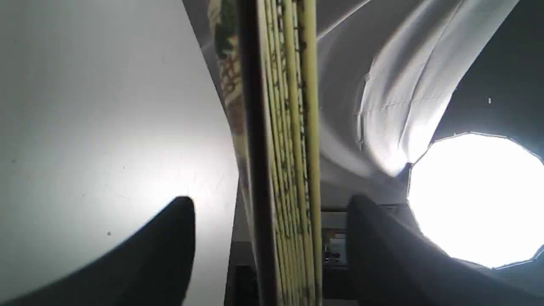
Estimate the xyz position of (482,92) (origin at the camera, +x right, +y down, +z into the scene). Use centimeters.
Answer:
(177.6, -31.6, 319.7)

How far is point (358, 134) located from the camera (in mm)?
2281

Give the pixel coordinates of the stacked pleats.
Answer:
(280,148)

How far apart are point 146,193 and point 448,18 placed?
4.795 ft

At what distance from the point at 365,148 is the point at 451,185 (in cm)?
83.0

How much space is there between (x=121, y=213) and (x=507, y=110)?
11.963 feet

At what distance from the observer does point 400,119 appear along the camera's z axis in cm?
217.9

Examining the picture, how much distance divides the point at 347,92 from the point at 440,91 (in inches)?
19.11

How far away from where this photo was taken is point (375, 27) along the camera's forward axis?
4.986 ft

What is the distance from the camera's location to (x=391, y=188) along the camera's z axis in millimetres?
3048

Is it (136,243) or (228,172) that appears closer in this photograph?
(136,243)

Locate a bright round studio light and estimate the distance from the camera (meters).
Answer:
(475,199), 2.736 meters

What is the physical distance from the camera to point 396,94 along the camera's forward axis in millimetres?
1944

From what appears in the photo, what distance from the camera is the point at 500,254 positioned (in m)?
2.600

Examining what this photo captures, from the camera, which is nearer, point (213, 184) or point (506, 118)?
point (213, 184)

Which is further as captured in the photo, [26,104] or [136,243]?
[26,104]

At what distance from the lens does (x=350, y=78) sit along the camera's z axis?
1811 mm

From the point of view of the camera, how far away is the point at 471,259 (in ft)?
8.556

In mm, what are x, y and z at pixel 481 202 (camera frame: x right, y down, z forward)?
(1510, 507, 2724)
